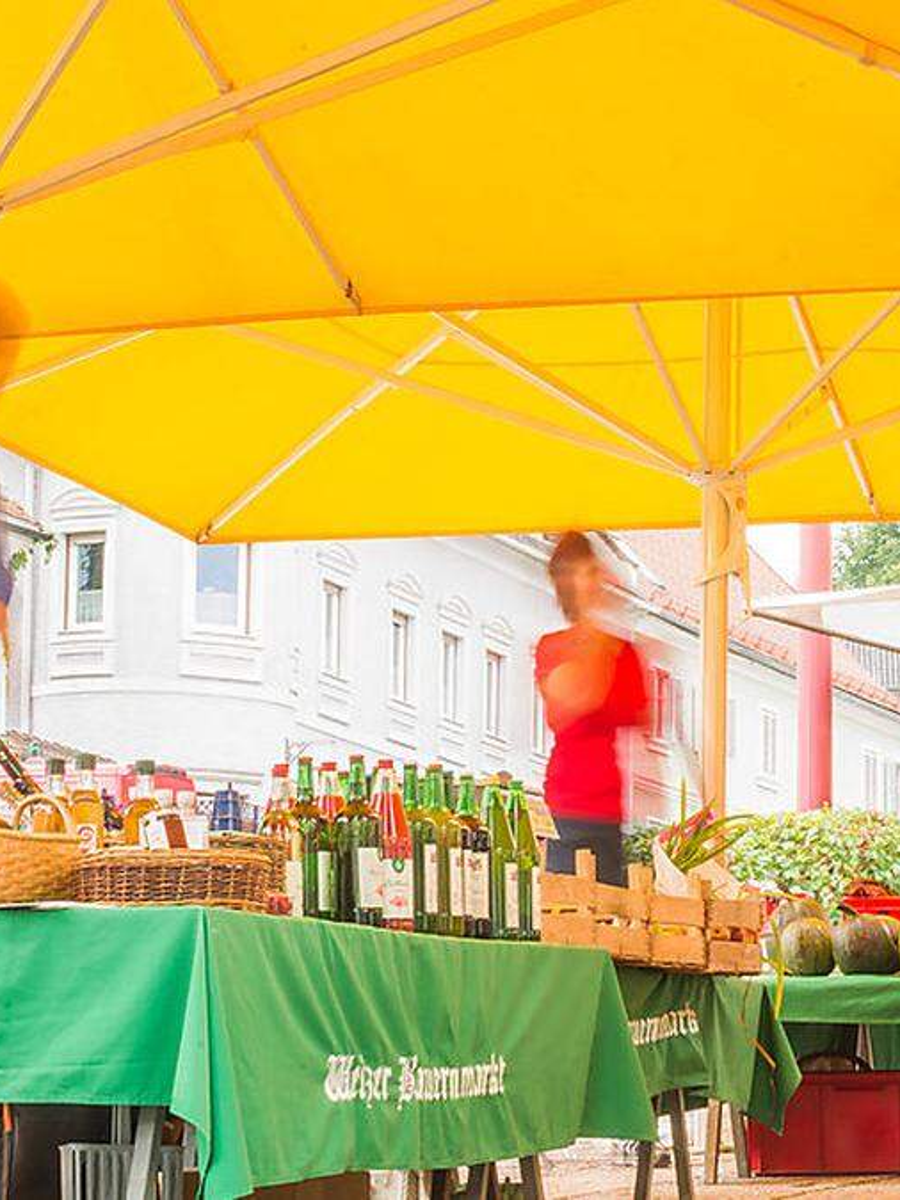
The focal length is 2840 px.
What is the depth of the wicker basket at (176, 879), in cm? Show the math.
Opposite edges: (77, 871), (276, 880)
Actual size ≈ 36.1 cm
Size in the image = √((276 - 77)² + (880 - 871)²) = 199 px
Depth = focal length × actual size / size in the image = 2840 × 36.1 / 199 = 515.2 cm
